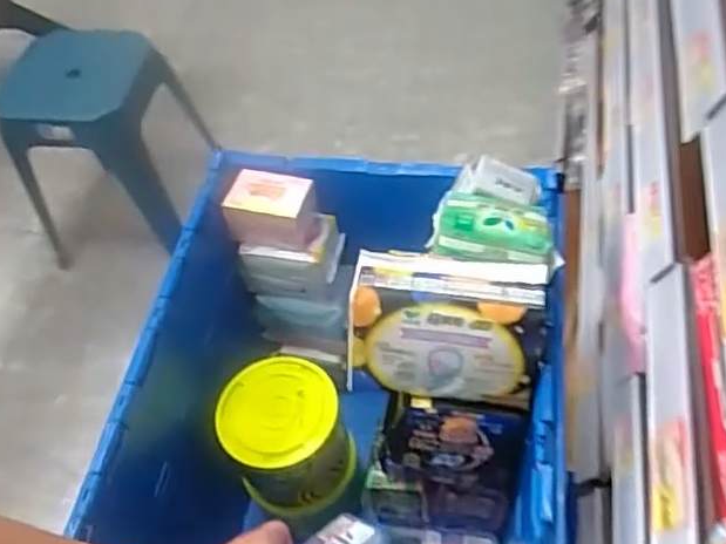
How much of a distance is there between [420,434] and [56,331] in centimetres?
152.3

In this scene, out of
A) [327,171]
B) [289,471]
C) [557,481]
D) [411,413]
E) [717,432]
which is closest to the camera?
[717,432]

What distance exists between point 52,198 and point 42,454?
76.3 cm

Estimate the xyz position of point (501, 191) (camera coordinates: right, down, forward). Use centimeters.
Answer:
(15.2, -8.8, 81.7)

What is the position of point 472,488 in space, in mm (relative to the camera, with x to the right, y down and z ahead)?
(118, 234, 806)

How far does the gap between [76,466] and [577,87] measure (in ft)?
4.837

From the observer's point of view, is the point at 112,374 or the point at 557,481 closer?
the point at 557,481

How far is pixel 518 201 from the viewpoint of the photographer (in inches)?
32.15

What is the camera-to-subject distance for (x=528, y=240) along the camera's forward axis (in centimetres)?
73.0

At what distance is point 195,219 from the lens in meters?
0.896

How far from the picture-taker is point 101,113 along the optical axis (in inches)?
70.61

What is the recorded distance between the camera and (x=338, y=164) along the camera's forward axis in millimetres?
926

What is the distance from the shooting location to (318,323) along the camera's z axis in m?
1.033

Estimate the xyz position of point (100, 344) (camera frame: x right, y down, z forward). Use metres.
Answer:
(-0.658, 0.181, 1.943)

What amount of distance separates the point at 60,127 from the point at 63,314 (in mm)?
546

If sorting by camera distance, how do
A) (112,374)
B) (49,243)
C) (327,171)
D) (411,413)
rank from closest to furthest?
(411,413) < (327,171) < (112,374) < (49,243)

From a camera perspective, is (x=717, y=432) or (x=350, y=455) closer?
(x=717, y=432)

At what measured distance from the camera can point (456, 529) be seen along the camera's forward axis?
2.832 feet

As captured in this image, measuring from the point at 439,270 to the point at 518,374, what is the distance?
0.401ft

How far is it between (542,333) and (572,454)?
50.9cm

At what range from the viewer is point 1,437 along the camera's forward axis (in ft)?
6.050

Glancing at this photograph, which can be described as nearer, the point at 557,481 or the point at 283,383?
the point at 557,481

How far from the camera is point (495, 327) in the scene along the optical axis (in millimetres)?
666
